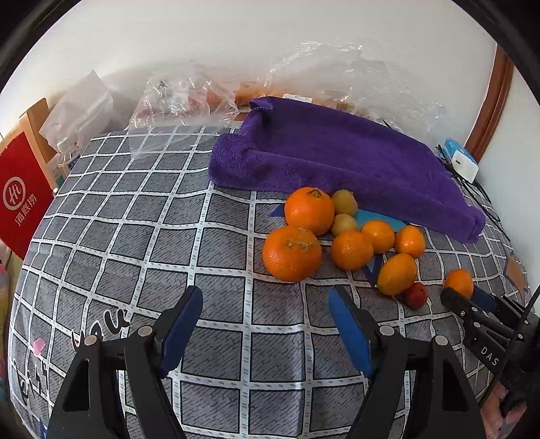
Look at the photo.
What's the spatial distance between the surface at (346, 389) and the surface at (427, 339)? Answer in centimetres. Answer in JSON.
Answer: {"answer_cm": 8.9}
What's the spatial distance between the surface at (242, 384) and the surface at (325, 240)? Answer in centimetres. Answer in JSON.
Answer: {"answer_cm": 13.2}
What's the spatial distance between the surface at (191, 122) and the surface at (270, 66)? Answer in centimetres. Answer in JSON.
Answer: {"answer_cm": 21.9}
